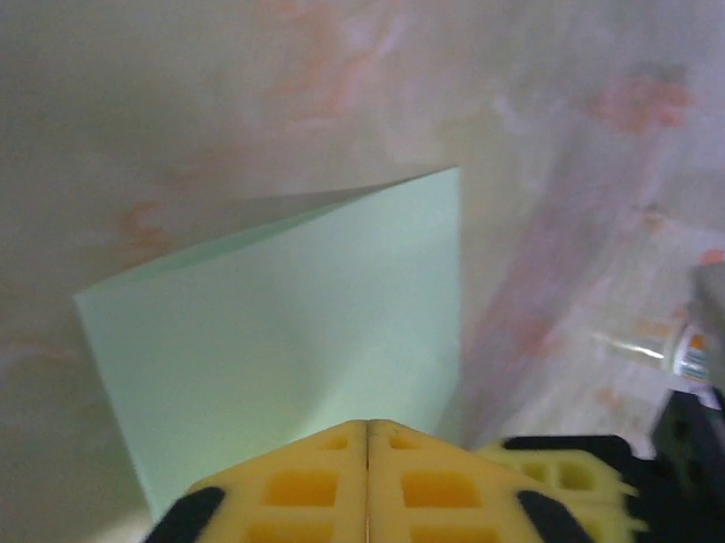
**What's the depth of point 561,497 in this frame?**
127mm

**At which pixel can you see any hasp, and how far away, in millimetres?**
I'd need a view that shows the hasp, and this one doesn't.

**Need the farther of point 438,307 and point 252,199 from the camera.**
Point 438,307

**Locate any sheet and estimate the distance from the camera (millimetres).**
282,330, 98mm

